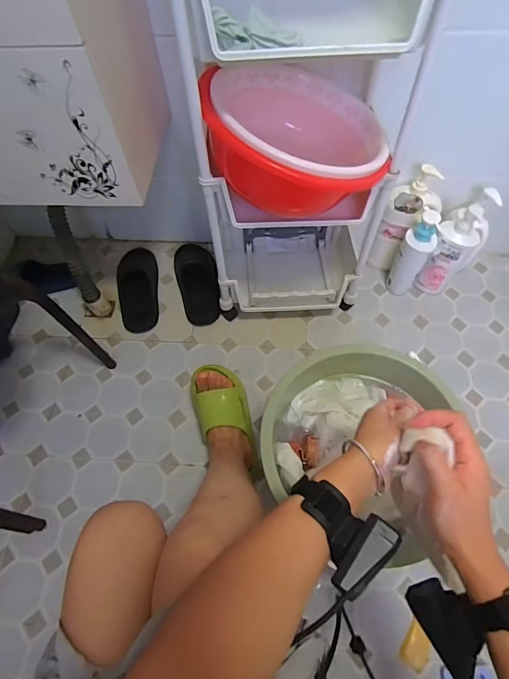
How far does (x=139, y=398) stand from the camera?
91.9 centimetres

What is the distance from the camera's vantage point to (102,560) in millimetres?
380

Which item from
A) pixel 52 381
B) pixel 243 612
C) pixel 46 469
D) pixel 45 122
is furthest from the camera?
pixel 52 381

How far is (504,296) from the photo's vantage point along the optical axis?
1033 millimetres

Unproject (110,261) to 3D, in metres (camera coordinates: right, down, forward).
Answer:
(-0.414, -0.224, 1.117)

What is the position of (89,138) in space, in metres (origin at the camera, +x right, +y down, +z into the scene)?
(-0.245, -0.298, 0.572)

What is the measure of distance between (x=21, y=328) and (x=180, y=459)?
0.55m

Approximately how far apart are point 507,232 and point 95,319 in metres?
1.13

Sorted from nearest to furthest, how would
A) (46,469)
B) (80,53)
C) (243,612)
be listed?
(243,612) → (80,53) → (46,469)

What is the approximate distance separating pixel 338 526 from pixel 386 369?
0.44 metres

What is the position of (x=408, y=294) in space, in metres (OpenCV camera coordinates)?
(0.411, -0.120, 1.029)

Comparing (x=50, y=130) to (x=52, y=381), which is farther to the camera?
(x=52, y=381)

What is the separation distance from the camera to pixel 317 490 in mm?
363

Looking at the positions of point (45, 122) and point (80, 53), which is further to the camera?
point (45, 122)

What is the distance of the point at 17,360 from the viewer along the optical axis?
3.164 ft

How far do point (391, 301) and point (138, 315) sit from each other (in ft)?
2.20

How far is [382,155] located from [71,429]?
843 millimetres

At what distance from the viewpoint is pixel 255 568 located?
0.29 meters

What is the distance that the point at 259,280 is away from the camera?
1.04m

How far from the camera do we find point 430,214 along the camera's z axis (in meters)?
0.83

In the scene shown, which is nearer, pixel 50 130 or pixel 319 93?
pixel 50 130

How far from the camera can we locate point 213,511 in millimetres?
426

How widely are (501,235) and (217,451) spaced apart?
3.112ft
